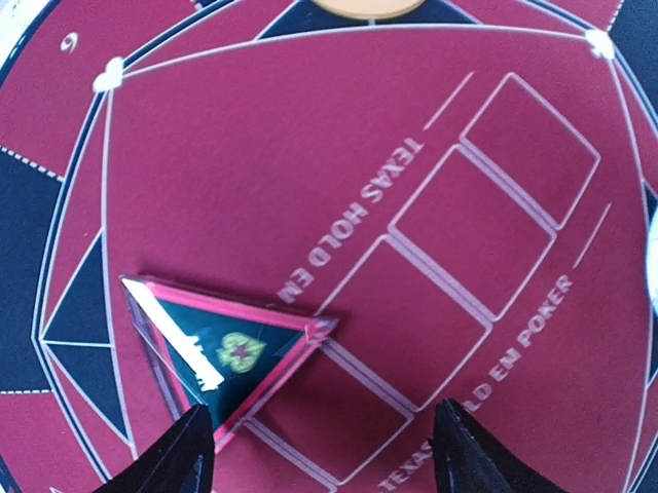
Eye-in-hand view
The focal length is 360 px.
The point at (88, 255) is 0.0 centimetres above the table.
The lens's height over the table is 10.5 centimetres.
